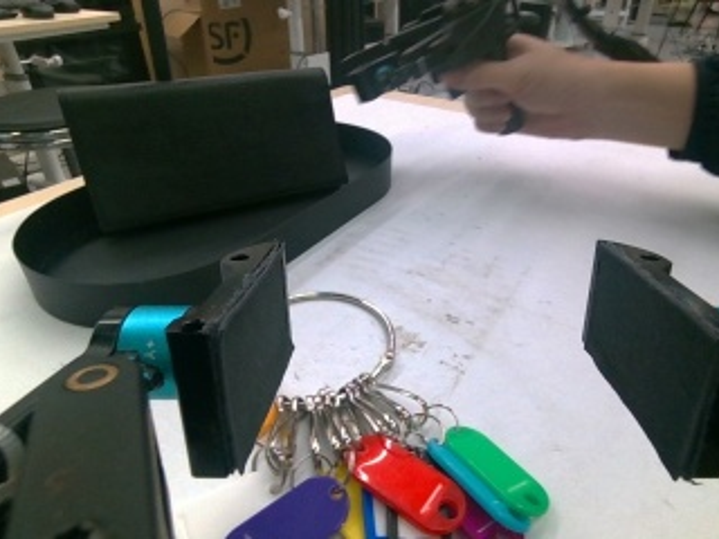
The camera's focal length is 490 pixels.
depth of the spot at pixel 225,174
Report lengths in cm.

From the viewpoint of this photo, the spot at pixel 225,174 is 37.6 centimeters away.

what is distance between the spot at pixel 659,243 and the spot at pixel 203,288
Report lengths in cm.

The straight-line distance between the spot at pixel 659,243 and the spot at pixel 203,288 is 30.9 centimeters.

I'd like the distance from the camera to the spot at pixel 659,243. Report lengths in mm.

In camera coordinates, the spot at pixel 659,243 has a depth of 336 millimeters.

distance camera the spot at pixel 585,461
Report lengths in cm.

From the lens, the spot at pixel 585,461 is about 19.4 centimeters away.

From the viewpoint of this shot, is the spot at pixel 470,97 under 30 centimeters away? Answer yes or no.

no

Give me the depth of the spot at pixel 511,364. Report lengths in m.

The spot at pixel 511,364 appears at a camera distance of 0.242 meters.

